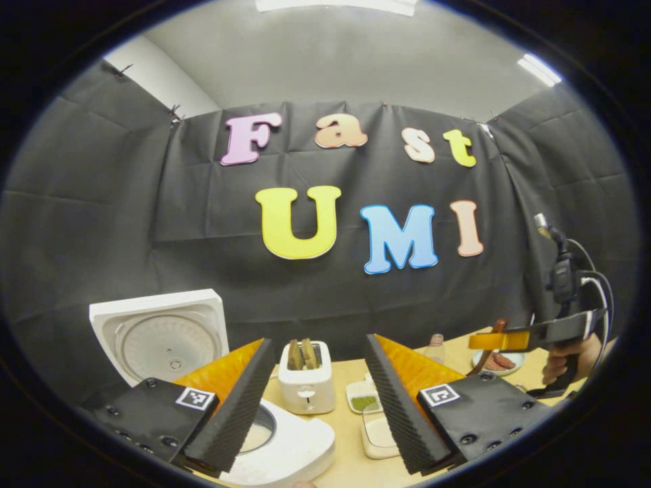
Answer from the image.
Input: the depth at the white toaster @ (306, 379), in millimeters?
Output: About 438 mm.
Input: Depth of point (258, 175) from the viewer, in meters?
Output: About 0.908 m.
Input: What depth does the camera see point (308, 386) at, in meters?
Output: About 0.424 m.
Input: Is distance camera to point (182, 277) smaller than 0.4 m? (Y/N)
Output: N.
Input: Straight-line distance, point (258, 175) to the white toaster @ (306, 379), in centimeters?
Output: About 91.5 cm.
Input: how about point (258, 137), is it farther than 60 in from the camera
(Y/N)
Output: N.
